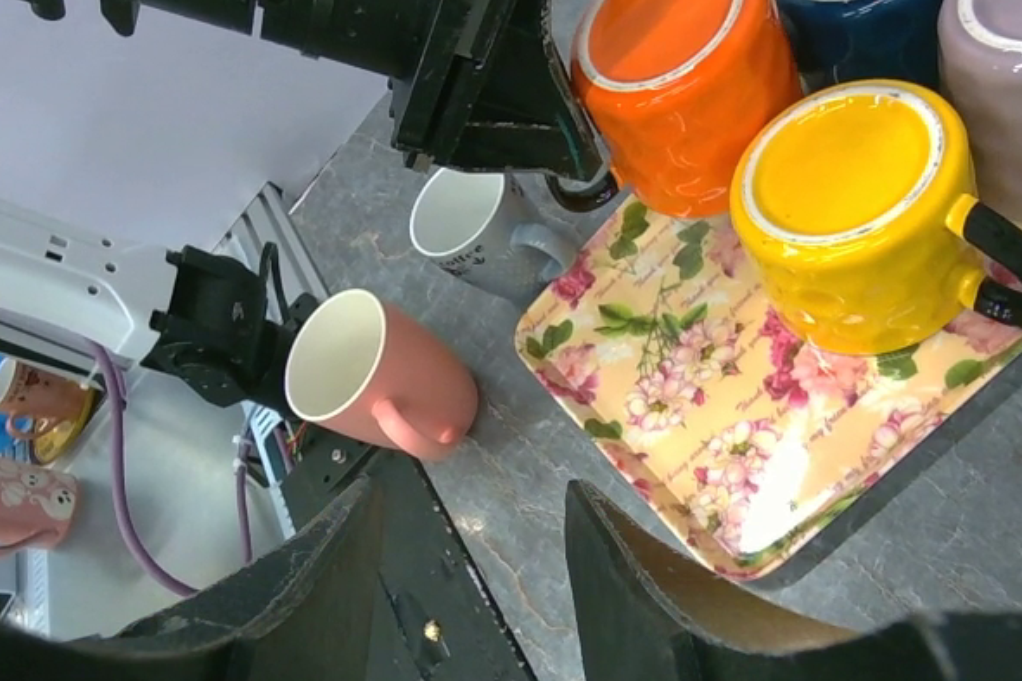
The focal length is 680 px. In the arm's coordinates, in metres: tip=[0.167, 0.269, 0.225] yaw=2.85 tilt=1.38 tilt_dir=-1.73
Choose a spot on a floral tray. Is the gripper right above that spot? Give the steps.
Floral tray: at (749, 434)
Where the gripper would land: (752, 619)
Gap right in the picture: about 0.016 m
Gap up in the picture: about 0.084 m
Picture right, in the arm's axes = (cos(yaw), sin(yaw)) = (cos(2.85), sin(2.85)) = (-0.958, 0.287)
Picture up, in the arm's axes = (-sin(yaw), cos(yaw)) = (-0.287, -0.958)
Move = gap right * picture right + gap up * picture up = 0.016 * (-0.958, 0.287) + 0.084 * (-0.287, -0.958) = (-0.039, -0.076) m
Goal = tip + move = (0.167, 0.269) + (-0.039, -0.076) = (0.128, 0.193) m
Distance to move = sqrt((-0.039)^2 + (-0.076)^2) = 0.085 m
Lined up (within 0.02 m)? 0.085 >= 0.02, so no
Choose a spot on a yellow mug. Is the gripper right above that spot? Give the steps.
Yellow mug: at (860, 220)
Where the gripper would land: (752, 619)
Gap right in the picture: about 0.089 m
Gap up in the picture: about 0.118 m
Picture right, in the arm's axes = (cos(yaw), sin(yaw)) = (cos(2.85), sin(2.85)) = (-0.958, 0.287)
Picture up, in the arm's axes = (-sin(yaw), cos(yaw)) = (-0.287, -0.958)
Move = gap right * picture right + gap up * picture up = 0.089 * (-0.958, 0.287) + 0.118 * (-0.287, -0.958) = (-0.119, -0.088) m
Goal = tip + move = (0.167, 0.269) + (-0.119, -0.088) = (0.048, 0.181) m
Distance to move = sqrt((-0.119)^2 + (-0.088)^2) = 0.148 m
Lined up (within 0.02 m)? 0.148 >= 0.02, so no
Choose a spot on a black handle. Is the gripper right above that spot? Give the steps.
Black handle: at (583, 201)
Where the gripper would land: (752, 619)
Gap right in the picture: about -0.022 m
Gap up in the picture: about 0.195 m
Picture right, in the arm's axes = (cos(yaw), sin(yaw)) = (cos(2.85), sin(2.85)) = (-0.958, 0.287)
Picture up, in the arm's axes = (-sin(yaw), cos(yaw)) = (-0.287, -0.958)
Move = gap right * picture right + gap up * picture up = -0.022 * (-0.958, 0.287) + 0.195 * (-0.287, -0.958) = (-0.035, -0.193) m
Goal = tip + move = (0.167, 0.269) + (-0.035, -0.193) = (0.132, 0.076) m
Distance to move = sqrt((-0.035)^2 + (-0.193)^2) = 0.196 m
Lined up (within 0.02 m)? 0.196 >= 0.02, so no
